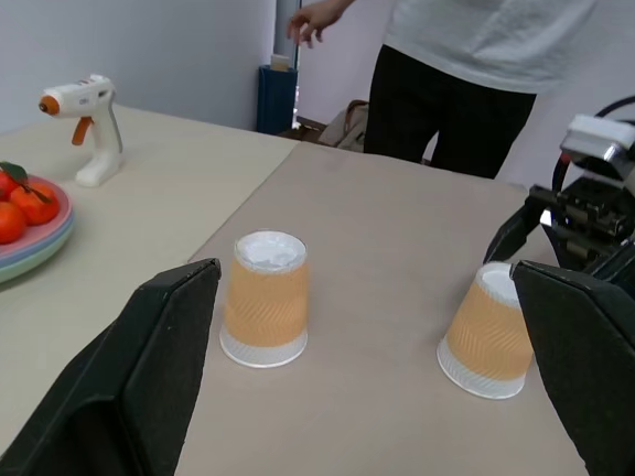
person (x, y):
(472,58)
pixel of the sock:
Can't see any sock
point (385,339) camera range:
14.6 inches
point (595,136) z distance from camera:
11.5 inches
